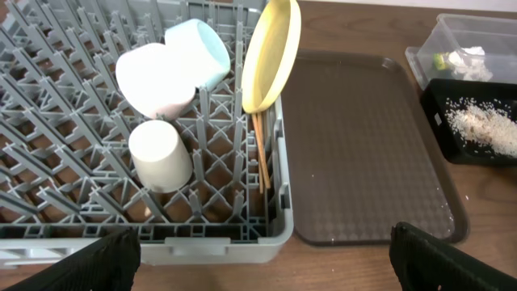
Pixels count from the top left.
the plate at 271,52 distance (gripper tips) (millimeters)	386
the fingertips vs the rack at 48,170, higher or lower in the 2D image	lower
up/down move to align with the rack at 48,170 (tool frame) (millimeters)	down: 120
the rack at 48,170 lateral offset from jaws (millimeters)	left: 297
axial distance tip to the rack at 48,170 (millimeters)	240
